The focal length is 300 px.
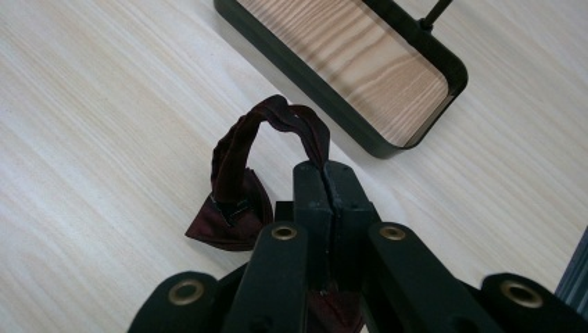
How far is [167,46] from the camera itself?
22.8 centimetres

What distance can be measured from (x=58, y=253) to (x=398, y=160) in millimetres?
237

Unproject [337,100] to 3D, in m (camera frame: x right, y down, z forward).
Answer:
(0.031, -0.046, 0.211)

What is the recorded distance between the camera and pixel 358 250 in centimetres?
8.0

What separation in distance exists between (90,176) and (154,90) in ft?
0.24

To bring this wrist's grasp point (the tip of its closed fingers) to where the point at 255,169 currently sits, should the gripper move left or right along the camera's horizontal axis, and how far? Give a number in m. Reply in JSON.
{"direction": "left", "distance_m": 0.035}

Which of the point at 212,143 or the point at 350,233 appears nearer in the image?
the point at 350,233

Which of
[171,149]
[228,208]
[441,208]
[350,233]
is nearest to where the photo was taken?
[350,233]

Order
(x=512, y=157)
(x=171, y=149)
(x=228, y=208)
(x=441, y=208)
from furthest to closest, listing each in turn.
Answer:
1. (x=512, y=157)
2. (x=441, y=208)
3. (x=171, y=149)
4. (x=228, y=208)

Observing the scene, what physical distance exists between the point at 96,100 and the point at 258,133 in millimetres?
115

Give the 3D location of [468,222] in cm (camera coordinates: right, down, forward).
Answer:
(13.5, 4.4, 23.1)

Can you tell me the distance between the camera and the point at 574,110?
27.7cm

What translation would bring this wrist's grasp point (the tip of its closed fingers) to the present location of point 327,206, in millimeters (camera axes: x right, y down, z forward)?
(1, 4, -30)

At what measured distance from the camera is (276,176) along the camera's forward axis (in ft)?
0.71

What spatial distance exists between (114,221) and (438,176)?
234mm

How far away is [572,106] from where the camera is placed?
0.28 meters

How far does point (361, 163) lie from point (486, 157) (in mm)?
110

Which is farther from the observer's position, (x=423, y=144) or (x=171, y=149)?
(x=423, y=144)

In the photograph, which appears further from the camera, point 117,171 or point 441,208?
point 441,208

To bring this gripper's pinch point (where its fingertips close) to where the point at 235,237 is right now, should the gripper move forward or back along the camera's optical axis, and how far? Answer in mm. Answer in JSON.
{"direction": "forward", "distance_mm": 76}

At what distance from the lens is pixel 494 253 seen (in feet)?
0.75

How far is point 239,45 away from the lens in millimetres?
237

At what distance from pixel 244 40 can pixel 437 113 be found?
15.9cm

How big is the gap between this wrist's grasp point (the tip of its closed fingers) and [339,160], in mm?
117

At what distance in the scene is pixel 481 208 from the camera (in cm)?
23.6

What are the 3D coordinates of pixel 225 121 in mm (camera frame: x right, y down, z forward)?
(-50, -33, 220)

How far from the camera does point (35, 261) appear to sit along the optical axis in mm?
178
